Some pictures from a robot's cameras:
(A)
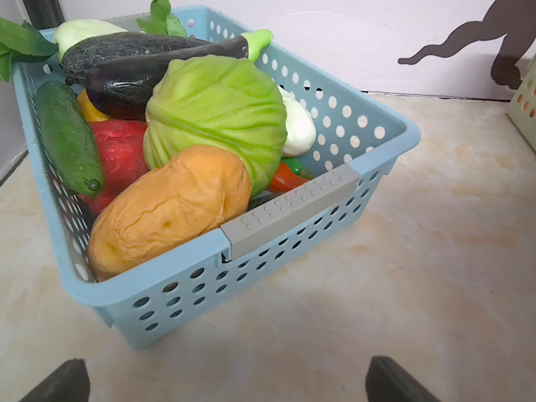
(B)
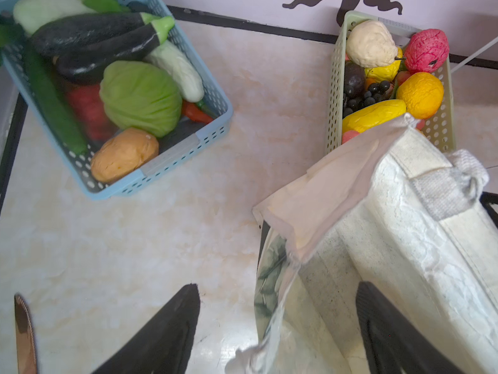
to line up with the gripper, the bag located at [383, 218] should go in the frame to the left.
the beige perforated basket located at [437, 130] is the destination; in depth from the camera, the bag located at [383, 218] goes farther
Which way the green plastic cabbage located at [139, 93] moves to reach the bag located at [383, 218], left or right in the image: right.
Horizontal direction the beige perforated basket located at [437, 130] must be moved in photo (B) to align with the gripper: left.
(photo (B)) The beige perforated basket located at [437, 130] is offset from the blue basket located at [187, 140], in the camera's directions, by 418 millimetres right, 34 millimetres up and 107 millimetres forward.
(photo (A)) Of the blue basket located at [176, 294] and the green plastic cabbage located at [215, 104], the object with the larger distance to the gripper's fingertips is the green plastic cabbage.
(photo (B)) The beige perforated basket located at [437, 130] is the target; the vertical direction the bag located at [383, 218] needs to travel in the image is up.
